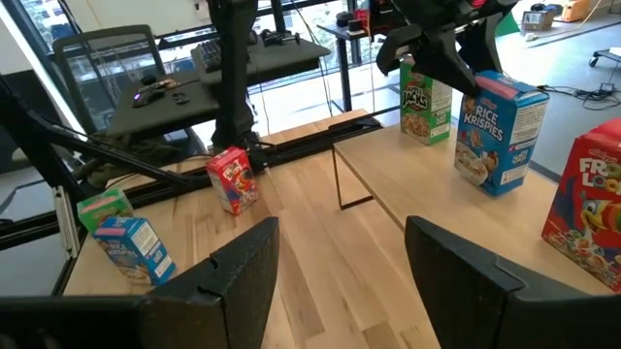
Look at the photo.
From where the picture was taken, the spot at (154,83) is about 135cm away.
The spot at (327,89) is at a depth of 329cm.
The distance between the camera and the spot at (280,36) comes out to 134cm.
